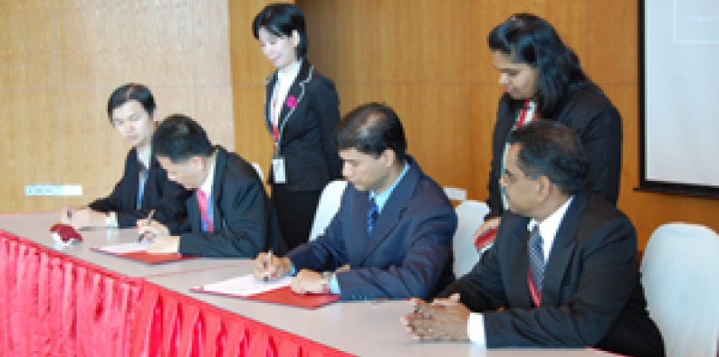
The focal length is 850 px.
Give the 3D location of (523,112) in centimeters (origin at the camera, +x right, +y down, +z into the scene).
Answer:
(56, -22, 288)

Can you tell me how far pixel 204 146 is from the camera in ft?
10.3

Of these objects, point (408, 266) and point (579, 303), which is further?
point (408, 266)

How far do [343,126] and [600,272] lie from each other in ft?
3.08

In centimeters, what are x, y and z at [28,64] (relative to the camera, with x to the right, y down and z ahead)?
(-229, -79, 589)

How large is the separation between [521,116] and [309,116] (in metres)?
1.28

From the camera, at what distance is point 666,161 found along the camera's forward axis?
14.8ft

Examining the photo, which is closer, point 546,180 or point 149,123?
point 546,180

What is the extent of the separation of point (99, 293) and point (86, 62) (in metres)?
3.67

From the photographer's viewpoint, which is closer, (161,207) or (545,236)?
(545,236)

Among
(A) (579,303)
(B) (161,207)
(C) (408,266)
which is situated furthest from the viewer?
(B) (161,207)

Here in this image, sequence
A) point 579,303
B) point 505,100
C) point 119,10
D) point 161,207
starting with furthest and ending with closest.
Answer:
point 119,10
point 161,207
point 505,100
point 579,303

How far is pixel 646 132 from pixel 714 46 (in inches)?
24.1

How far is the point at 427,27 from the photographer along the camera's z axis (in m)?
6.18

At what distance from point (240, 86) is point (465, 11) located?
183 cm

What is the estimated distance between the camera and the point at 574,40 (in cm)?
503

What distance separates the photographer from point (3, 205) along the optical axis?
5.87 meters

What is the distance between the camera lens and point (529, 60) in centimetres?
267

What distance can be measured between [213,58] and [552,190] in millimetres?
4818

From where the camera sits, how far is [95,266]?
114 inches

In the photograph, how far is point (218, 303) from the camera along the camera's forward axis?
2.38 m

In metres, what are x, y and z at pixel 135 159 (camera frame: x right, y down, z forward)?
(-1.04, -0.09, 3.96)

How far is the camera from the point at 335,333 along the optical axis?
205 centimetres
